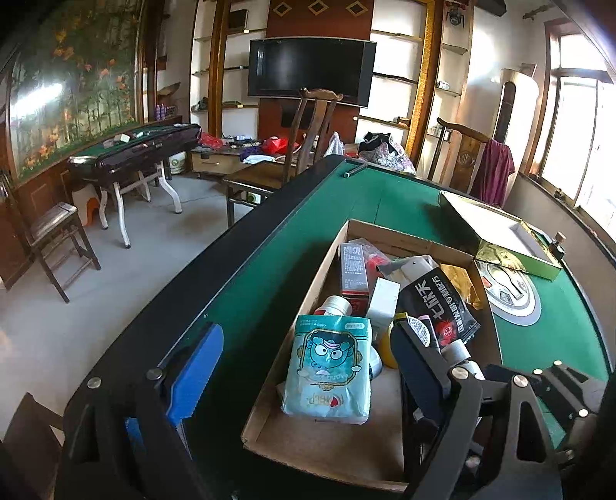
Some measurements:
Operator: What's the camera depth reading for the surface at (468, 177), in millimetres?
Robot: It's 1084 mm away.
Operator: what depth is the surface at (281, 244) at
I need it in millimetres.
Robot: Its depth is about 329 mm.
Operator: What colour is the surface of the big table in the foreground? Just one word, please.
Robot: Green
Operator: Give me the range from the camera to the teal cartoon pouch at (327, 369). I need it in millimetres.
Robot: Somewhere near 138 mm.
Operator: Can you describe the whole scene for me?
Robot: An open cardboard box full of small packages and bottles sits on a large table, with gripper parts showing at the bottom of the view. Behind it is a cluttered room with wooden chairs, a smaller table, shelves and a big dark television. Bright windows line the right side, and a decorative picture of trees or foliage covers part of the left wall.
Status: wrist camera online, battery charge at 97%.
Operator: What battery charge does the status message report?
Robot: 97%
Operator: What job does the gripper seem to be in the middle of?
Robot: Picking items from a box
